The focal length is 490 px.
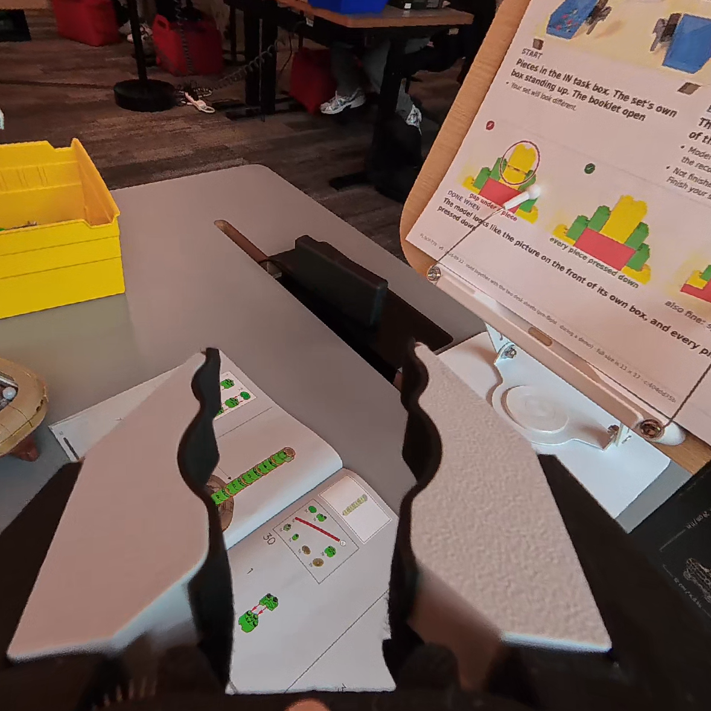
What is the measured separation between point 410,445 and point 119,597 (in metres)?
0.067

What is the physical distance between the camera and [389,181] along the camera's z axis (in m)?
2.471

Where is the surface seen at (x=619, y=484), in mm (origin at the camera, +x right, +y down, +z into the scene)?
(234, 121, 450)

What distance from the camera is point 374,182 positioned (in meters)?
2.554

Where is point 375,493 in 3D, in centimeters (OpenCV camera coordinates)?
(1.5, 11.8, 39.8)

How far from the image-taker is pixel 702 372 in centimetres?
30.6

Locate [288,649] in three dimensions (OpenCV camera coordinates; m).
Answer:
(-0.045, 0.196, 0.303)

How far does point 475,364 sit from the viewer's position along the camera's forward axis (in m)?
0.548

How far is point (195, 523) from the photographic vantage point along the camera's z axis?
75 millimetres

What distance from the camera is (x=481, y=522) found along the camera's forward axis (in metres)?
0.079

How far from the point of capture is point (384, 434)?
0.458 meters

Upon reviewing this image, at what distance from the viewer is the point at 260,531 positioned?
1.178 ft

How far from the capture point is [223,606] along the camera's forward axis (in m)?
0.077
